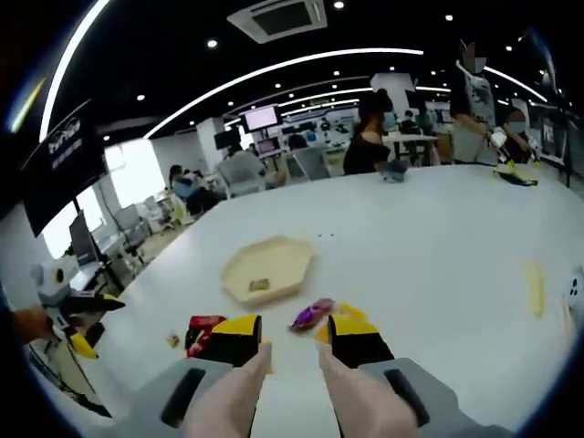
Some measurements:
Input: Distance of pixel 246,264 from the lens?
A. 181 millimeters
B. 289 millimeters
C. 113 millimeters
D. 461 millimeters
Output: D
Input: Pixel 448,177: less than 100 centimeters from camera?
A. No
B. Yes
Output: B
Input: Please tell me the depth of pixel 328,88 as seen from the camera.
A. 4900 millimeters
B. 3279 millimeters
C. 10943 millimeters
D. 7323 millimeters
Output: A
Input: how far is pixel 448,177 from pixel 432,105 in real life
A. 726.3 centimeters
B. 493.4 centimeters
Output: B
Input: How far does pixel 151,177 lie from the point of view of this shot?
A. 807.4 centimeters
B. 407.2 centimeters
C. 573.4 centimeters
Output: B
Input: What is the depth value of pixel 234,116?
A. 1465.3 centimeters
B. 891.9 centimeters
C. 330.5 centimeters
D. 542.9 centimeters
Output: D
